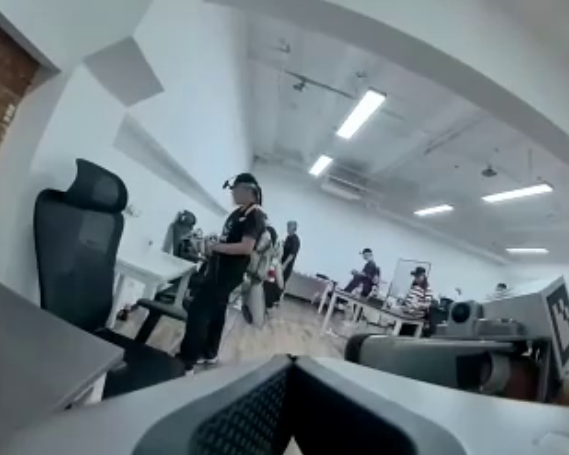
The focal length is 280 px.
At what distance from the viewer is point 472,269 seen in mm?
5072

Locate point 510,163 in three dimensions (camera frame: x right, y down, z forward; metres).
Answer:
(3.200, -0.917, 3.222)

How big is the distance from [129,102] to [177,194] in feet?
6.158

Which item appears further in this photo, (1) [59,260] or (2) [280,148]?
(2) [280,148]

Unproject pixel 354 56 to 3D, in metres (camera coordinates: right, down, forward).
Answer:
(0.717, -1.776, 2.557)

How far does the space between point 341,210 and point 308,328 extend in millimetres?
2241

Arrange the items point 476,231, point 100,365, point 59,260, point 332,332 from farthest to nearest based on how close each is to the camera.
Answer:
point 476,231, point 332,332, point 59,260, point 100,365

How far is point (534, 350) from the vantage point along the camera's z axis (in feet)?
0.467

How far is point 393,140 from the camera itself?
395.6 centimetres

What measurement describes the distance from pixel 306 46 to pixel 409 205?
3.551 meters

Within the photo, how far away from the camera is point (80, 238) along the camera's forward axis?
3.081 feet

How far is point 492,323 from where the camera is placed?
0.169 m

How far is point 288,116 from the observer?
4239 mm

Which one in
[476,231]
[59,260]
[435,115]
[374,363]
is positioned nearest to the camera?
[374,363]

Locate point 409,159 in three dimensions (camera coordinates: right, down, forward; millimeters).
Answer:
(2060, -1128, 4269)

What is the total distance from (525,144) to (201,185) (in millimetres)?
3989

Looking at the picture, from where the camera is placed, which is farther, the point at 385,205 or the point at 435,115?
the point at 385,205

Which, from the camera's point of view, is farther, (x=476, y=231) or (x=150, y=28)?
(x=476, y=231)

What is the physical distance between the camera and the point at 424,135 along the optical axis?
11.500 feet

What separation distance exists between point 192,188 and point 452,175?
408.0 centimetres

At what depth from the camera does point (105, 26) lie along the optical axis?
791 millimetres

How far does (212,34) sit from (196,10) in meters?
0.875

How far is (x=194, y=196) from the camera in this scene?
3.462 m
